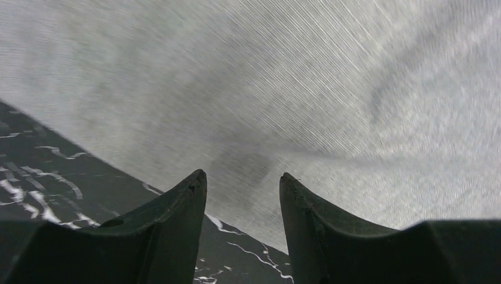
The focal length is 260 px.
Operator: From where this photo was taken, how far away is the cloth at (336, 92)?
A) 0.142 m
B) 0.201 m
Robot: A) 0.142 m
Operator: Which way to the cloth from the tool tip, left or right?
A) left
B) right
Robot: B) right
